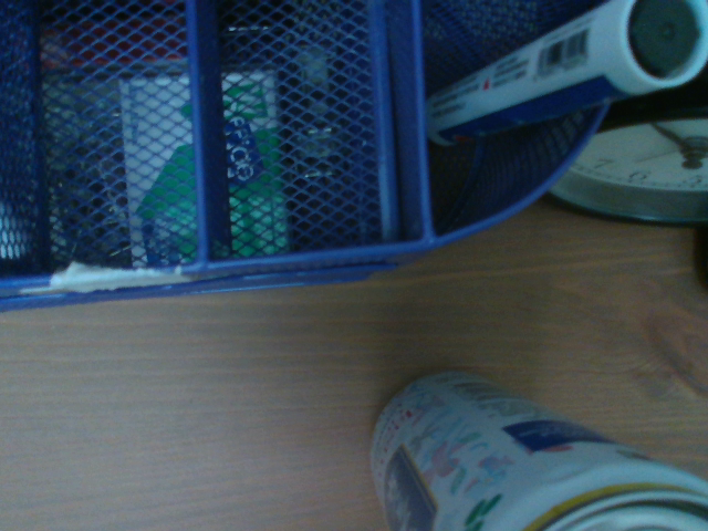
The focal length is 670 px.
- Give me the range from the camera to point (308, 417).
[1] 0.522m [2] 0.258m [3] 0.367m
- [2] 0.258m
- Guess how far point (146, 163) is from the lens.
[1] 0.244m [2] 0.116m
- [1] 0.244m
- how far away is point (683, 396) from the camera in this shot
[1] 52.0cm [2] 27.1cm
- [2] 27.1cm
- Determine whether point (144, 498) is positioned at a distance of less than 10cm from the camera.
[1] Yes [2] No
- [2] No
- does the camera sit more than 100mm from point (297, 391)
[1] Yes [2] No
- [1] Yes
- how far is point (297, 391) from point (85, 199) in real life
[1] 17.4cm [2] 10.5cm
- [2] 10.5cm
